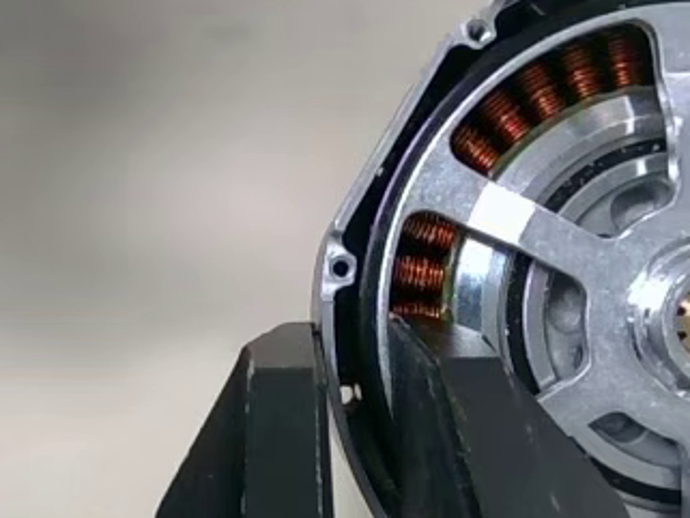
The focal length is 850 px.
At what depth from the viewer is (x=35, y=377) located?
14.4cm

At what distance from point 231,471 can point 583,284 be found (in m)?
0.049

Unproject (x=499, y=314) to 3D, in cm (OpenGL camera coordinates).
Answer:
(1.8, -0.7, -10.3)

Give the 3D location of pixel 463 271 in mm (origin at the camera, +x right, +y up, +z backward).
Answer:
(14, -1, -103)

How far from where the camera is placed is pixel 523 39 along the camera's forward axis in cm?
10.0

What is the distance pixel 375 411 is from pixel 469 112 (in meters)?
0.036

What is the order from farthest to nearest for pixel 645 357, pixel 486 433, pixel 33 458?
pixel 33 458 → pixel 645 357 → pixel 486 433

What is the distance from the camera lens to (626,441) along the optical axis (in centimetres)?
10.2

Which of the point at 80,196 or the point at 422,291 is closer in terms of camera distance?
the point at 422,291

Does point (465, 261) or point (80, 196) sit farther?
point (80, 196)

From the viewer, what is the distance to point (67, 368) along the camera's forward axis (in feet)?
0.476

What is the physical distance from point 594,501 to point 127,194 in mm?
106

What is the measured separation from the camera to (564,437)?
0.251 feet

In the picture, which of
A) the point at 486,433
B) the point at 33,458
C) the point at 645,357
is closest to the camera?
the point at 486,433

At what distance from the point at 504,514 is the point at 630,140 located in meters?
0.053

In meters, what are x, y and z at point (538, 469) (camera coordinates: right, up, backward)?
(0.016, -0.017, -0.073)

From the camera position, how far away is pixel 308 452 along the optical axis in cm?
7.2

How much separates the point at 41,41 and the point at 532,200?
101mm

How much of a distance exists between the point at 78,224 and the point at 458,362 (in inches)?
3.57

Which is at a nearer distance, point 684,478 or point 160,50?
point 684,478

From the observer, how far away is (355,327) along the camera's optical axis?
10.0cm

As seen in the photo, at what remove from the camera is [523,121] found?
10.4cm

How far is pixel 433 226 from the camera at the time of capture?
0.336ft
